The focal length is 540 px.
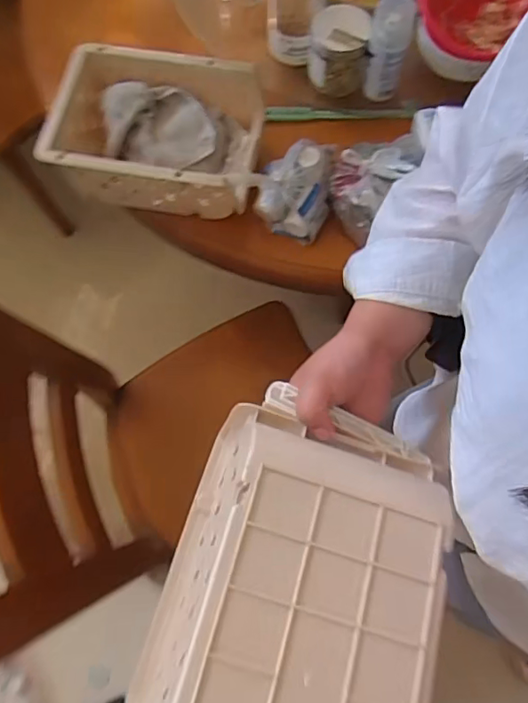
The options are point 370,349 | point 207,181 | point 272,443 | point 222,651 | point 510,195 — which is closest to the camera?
point 510,195

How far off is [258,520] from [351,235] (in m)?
0.518

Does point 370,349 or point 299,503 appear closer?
point 299,503

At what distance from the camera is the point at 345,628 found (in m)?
0.339

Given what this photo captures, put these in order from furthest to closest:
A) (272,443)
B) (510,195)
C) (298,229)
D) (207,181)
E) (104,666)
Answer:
(104,666), (298,229), (207,181), (272,443), (510,195)

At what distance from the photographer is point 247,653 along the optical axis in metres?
0.324

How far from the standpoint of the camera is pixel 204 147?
0.755 m

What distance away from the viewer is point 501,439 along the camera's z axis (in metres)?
0.310

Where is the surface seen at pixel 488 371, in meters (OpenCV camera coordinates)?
(0.129, 0.011, 0.309)

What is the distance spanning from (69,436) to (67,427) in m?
0.015

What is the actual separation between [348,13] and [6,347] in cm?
67.0

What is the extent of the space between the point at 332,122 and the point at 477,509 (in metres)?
0.671

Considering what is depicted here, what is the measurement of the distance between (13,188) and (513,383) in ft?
6.415

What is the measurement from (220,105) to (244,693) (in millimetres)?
736

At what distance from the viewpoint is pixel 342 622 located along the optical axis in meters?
0.340

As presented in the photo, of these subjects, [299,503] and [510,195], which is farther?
[299,503]

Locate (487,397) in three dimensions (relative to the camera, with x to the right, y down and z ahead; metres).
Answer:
(0.129, 0.027, 0.312)

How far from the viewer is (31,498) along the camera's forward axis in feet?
2.525

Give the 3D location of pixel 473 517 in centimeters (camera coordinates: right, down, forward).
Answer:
(13.9, 11.0, 35.7)

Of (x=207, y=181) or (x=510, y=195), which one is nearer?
(x=510, y=195)

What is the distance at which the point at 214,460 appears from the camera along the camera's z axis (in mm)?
479

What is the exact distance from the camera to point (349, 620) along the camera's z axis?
342 mm

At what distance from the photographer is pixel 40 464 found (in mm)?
795
